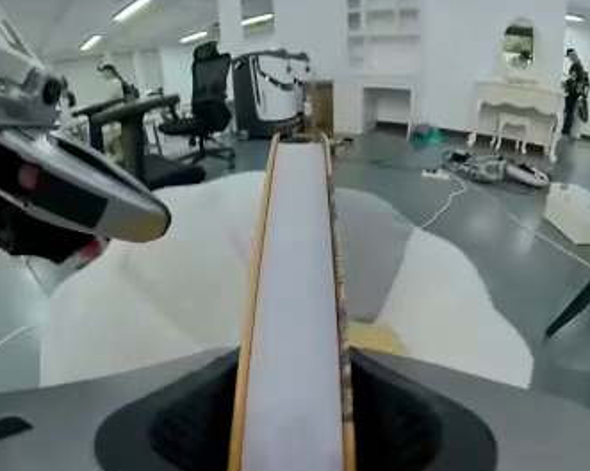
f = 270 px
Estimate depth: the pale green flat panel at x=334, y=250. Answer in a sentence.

The camera can't see the pale green flat panel from here.

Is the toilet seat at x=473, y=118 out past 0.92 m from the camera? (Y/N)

This photo doesn't show any toilet seat.

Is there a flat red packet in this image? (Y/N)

N

